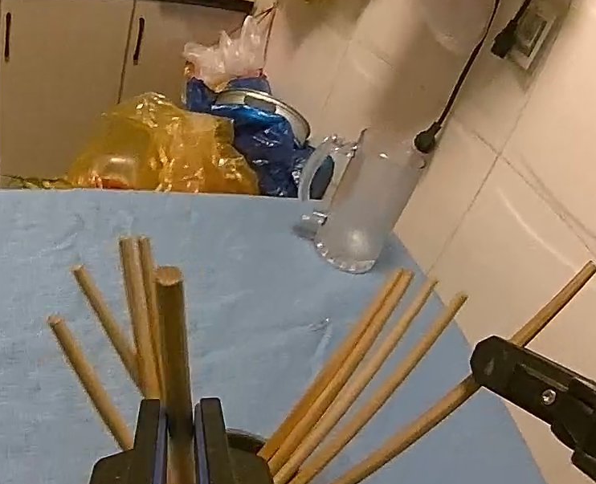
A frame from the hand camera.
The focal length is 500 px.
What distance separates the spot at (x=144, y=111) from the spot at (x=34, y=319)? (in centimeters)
44.0 cm
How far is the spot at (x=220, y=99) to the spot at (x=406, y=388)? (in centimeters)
72.6 cm
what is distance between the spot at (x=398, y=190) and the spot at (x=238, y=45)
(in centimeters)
79.3 cm
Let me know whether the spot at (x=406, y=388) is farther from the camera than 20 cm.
Yes
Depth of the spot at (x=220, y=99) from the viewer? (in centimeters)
98.5 cm
